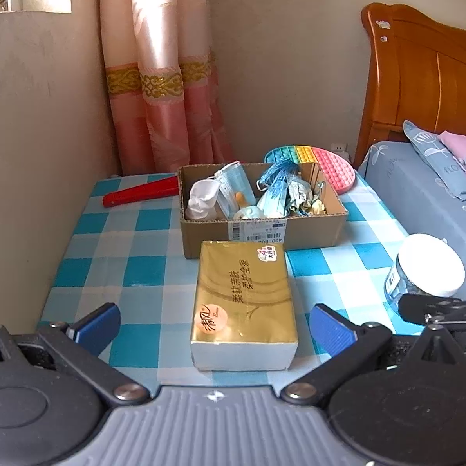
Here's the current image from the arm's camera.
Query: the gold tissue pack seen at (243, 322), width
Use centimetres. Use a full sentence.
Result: The estimated width of the gold tissue pack seen at (243, 322) is 9 cm.
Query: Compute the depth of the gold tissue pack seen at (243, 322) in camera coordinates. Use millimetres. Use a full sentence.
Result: Looking through the camera, the gold tissue pack seen at (243, 322) is about 252 mm away.
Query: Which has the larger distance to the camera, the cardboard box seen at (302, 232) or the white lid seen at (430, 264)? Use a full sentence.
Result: Of the cardboard box seen at (302, 232) and the white lid seen at (430, 264), the more distant from the viewpoint is the cardboard box.
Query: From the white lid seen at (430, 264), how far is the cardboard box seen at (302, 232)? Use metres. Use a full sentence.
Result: The white lid seen at (430, 264) and the cardboard box seen at (302, 232) are 0.18 m apart.
